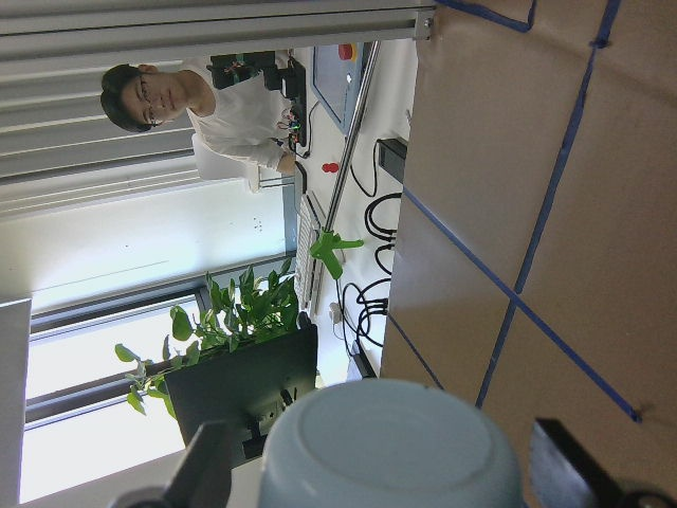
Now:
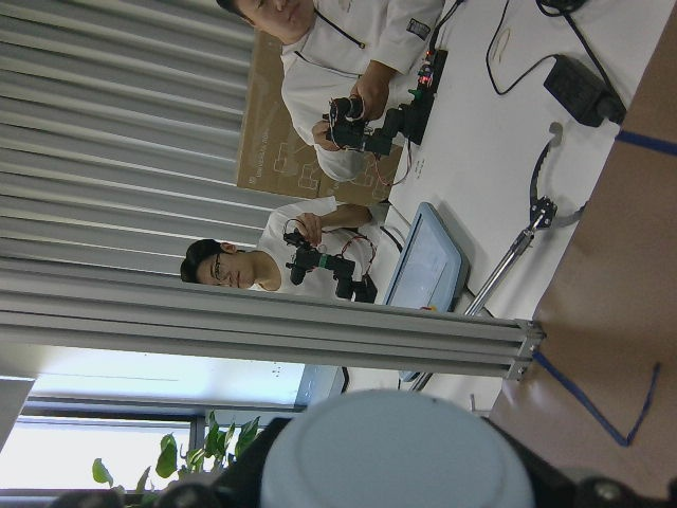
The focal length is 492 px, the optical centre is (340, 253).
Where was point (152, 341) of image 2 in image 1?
[12, 59]
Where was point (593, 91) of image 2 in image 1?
out of view
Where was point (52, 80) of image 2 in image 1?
out of view
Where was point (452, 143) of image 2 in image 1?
out of view
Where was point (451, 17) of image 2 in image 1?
out of view
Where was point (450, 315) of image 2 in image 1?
out of view
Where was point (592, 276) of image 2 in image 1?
out of view
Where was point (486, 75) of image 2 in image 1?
out of view
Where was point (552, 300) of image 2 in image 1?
out of view
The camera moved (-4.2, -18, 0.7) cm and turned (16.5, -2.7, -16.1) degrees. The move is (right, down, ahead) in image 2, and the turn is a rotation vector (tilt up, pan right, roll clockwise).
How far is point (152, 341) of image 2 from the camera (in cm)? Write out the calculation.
In image 1: (12, 59)
Lens distortion: small
With the camera's turn undone = (12, 59) rotated by (-16.5, 2.7, 16.1) degrees = (111, 142)
Parallax in y = 142 - 341 = -199 px
Pixels from centre = 142 - 253 = -111 px
Depth = (focal length * move down - pixels from centre * move ahead) / parallax = (492 * (-18) - (-111) * 0.7) / (-199) = (-8856 - (-77.7)) / (-199) = -8778.3 / (-199) = 44.1 cm
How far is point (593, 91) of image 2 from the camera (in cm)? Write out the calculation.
In image 1: out of view, so can't triangulate
Depth by eye: about 58.3 cm
